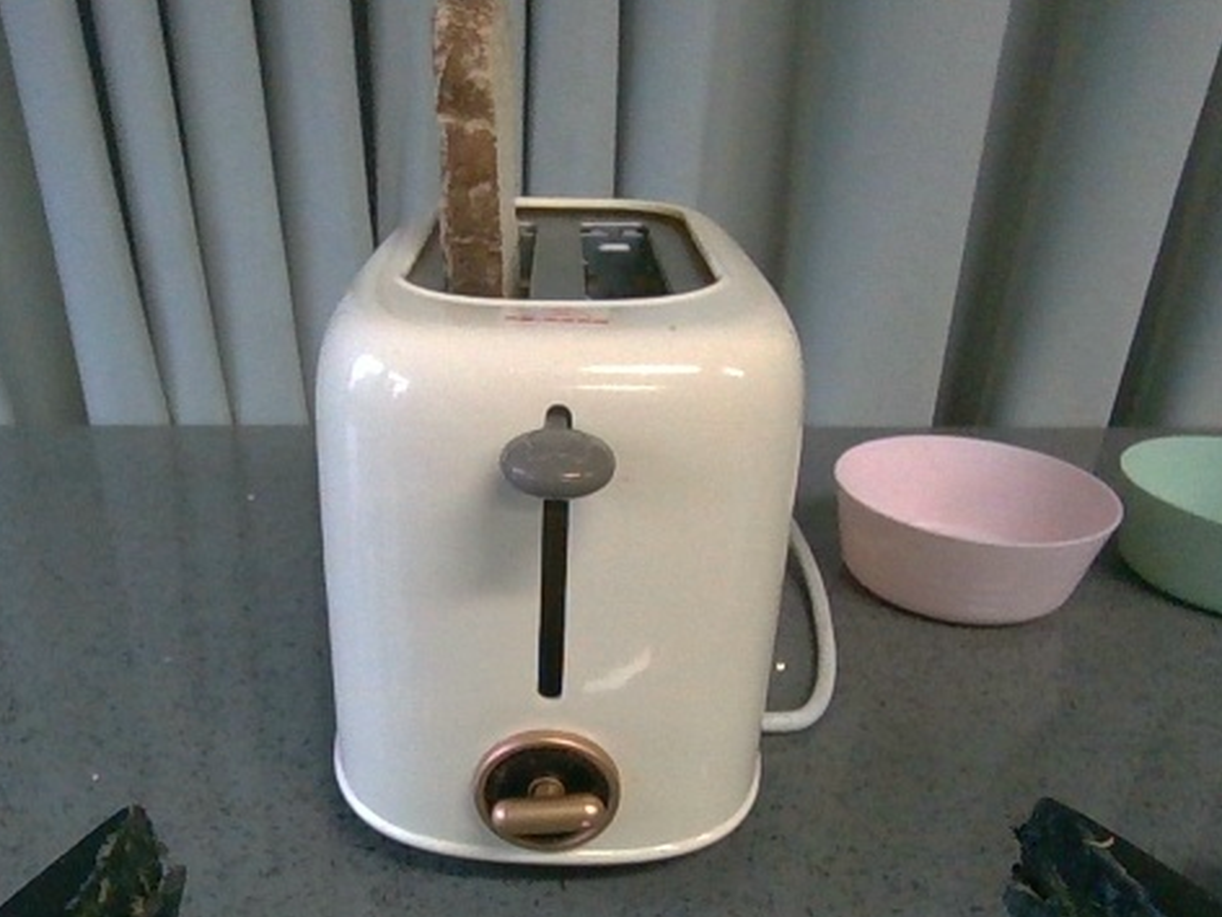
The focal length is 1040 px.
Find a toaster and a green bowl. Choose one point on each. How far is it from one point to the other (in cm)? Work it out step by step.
Toaster: pixel (557, 467), depth ≈ 21.5 cm
Green bowl: pixel (1212, 532), depth ≈ 41.6 cm
Difference across the image ≈ 28.2 cm
Depth difference = 41.6 - 21.5 = 20.1 cm
Total distance = √(difference across the image² + depth difference²) = √(28.2² + 20.1²) = 34.6 cm
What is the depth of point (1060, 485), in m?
0.458
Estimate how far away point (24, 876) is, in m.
0.308
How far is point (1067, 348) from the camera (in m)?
0.615
